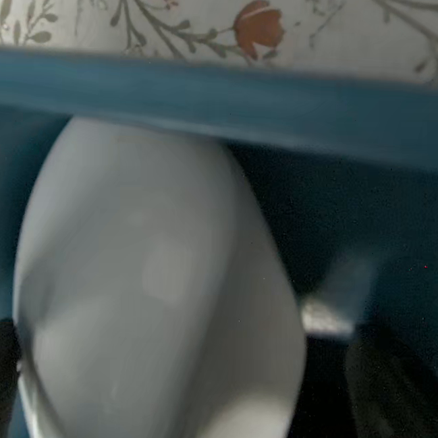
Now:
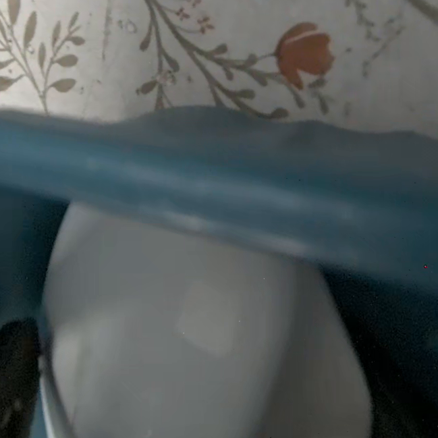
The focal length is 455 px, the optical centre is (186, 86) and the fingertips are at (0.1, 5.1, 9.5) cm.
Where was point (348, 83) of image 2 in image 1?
[297, 54]
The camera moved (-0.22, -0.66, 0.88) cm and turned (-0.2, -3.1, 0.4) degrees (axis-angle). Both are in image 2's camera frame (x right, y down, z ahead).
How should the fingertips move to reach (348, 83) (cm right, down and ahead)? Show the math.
Same point in image 1: (297, 54)
Lens distortion: small
With the camera's turn undone = (297, 54) rotated by (0.2, 3.1, -0.4) degrees = (323, 51)
Shift in y = 51 - 83 = -32 px
Pixels from centre = 51 - 86 = -35 px
Depth = (focal length * move down - pixels from centre * move ahead) / shift = (455 * (-0.66) - (-35) * 0.88) / (-32) = (-300.3 - (-30.8)) / (-32) = -269.5 / (-32) = 8.4 cm
Right of the camera = (x - centre x) * depth / focal length = (348 - 186) * 8.4 / 455 = 3.0 cm
Down from the camera = (y - centre y) * depth / focal length = (83 - 86) * 8.4 / 455 = -0.1 cm
Offset = (right, down, depth) - fingertips = (3.0, -0.1, 8.4) - (0.1, 5.1, 9.5) = (2.9, -5.2, -1.1) cm
Between the fingers? no
